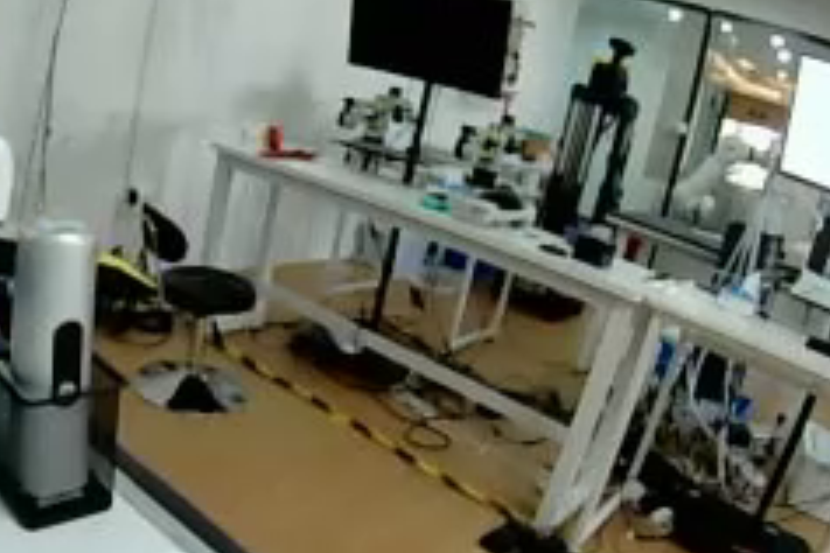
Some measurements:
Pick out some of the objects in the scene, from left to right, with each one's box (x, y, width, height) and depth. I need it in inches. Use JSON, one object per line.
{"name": "black stool", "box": [133, 266, 123, 147], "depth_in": 84.2}
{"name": "white table", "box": [203, 144, 452, 388], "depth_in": 68.2}

